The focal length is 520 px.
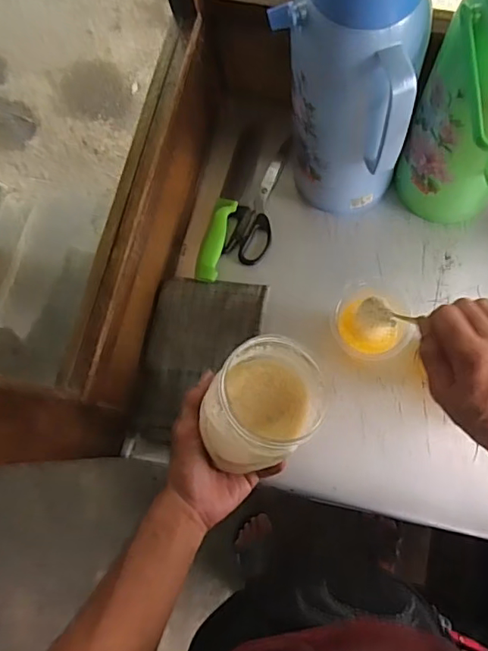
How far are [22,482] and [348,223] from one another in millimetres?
1283

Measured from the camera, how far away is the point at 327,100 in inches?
19.01

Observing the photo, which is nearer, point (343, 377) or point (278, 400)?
point (278, 400)

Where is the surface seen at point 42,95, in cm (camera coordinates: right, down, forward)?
(-73.6, -84.9, 196.8)

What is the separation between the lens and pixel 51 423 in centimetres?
45.6

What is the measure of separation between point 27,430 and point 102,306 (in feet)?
0.46

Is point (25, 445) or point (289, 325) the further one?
point (289, 325)

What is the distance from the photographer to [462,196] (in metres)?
0.62

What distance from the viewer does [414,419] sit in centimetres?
62.2

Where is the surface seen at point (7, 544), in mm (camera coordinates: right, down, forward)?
(-657, 614, 1558)

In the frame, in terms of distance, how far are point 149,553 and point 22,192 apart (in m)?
1.62

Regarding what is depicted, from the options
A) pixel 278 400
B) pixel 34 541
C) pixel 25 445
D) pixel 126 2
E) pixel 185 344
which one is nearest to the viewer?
pixel 25 445

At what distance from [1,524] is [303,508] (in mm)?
861

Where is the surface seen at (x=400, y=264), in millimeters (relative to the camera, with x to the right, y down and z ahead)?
(212, -82, 673)

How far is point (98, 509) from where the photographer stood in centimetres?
154.2

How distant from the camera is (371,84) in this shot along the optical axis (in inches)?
17.81

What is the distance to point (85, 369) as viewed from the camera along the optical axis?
51.2cm

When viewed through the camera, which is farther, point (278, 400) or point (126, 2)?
point (126, 2)

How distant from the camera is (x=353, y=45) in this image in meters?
0.41

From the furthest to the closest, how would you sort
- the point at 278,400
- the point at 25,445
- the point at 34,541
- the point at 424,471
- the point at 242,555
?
1. the point at 34,541
2. the point at 242,555
3. the point at 424,471
4. the point at 278,400
5. the point at 25,445

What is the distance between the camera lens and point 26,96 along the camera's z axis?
1962mm

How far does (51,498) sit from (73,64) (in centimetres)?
153.5

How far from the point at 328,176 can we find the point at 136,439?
40.3 cm
